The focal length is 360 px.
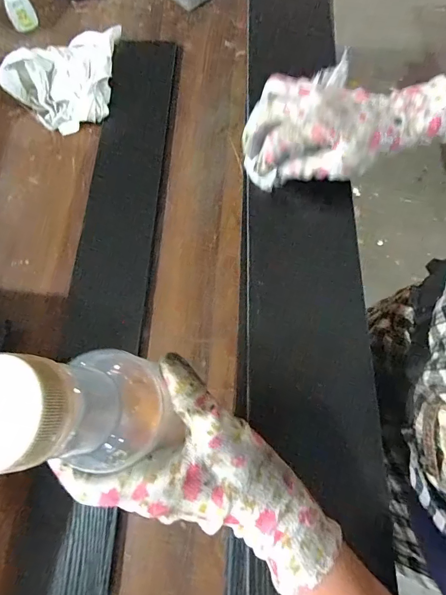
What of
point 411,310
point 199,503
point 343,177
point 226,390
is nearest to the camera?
point 199,503

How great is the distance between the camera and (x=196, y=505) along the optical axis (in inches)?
7.75

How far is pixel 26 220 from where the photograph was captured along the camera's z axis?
48.8 cm

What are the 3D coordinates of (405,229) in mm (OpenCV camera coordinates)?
(658, -246, 1320)

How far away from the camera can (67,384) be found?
0.135m

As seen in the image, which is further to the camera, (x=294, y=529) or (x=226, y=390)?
(x=226, y=390)

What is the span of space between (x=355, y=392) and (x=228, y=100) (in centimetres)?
46.5

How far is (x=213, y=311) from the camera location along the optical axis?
1.499 ft

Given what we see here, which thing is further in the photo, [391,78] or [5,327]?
[391,78]

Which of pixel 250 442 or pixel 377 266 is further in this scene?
pixel 377 266

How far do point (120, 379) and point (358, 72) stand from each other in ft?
5.437

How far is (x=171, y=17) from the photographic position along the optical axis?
0.608 meters

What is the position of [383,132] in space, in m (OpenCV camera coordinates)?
(0.127, -0.131, 0.288)

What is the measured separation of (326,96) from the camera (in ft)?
0.942

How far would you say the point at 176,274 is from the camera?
47.7 centimetres

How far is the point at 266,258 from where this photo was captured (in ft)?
1.384

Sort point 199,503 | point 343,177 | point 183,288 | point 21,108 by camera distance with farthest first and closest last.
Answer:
point 21,108 → point 183,288 → point 343,177 → point 199,503

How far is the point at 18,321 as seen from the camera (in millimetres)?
439

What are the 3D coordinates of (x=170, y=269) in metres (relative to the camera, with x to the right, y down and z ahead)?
(-0.072, -0.038, 0.481)

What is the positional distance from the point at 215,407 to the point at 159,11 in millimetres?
694

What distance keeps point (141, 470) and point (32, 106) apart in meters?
0.562

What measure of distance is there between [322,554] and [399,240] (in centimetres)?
131.3

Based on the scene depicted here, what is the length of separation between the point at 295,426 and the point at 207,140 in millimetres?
416
